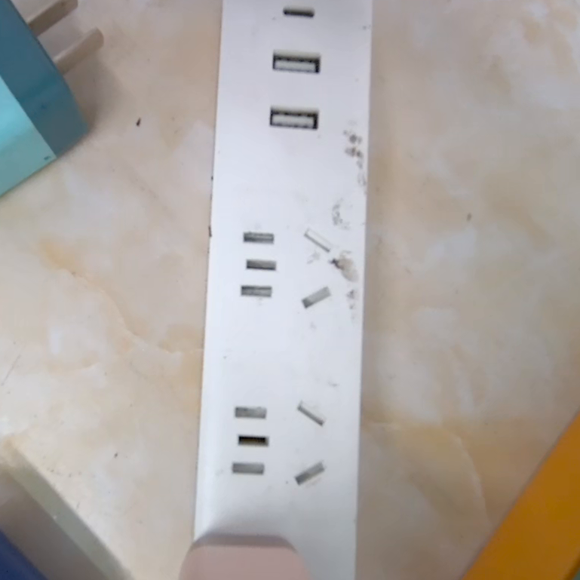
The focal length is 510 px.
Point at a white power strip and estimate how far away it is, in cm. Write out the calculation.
Position in the image: (293, 99)
Endpoints: (209, 259), (364, 264)
Apparent size = √((364 − 209)² + (264 − 259)²) = 155 px
True size ≈ 4.0 cm
Depth = focal length × true size ÷ apparent size = 510 × 4.0 ÷ 155 = 13.2 cm
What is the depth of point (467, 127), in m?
0.161
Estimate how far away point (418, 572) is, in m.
0.150
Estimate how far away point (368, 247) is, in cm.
15.6
